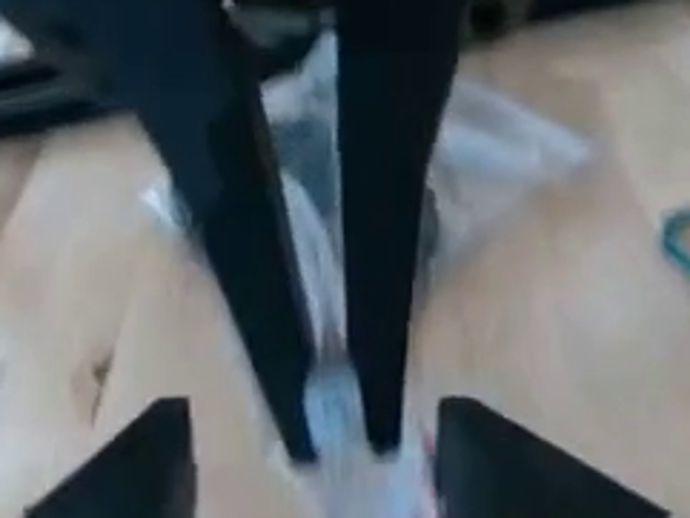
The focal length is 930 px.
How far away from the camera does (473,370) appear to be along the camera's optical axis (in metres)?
0.327

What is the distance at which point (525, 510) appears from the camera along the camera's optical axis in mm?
83

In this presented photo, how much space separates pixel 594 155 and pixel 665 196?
1.57 inches

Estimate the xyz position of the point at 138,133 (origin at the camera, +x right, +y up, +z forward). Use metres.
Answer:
(-0.117, 0.071, 0.514)

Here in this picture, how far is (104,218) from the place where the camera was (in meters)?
0.456

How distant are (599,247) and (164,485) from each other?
304 millimetres

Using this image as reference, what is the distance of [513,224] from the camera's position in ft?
1.253

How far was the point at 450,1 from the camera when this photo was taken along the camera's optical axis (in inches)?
4.92

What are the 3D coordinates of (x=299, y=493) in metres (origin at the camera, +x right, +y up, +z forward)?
(-0.016, -0.077, 0.304)

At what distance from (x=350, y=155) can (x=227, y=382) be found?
235 millimetres

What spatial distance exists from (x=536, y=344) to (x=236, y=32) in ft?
0.733

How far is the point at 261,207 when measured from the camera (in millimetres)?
129

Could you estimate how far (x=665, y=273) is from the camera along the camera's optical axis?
0.343 m

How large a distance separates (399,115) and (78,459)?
25.3 cm

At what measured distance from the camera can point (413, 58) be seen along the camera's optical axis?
0.127m

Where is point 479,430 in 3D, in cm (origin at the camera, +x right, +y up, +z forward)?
(1.3, -1.8, 9.6)

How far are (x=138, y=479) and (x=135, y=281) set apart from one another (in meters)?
0.342

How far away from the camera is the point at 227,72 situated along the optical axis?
0.419 ft
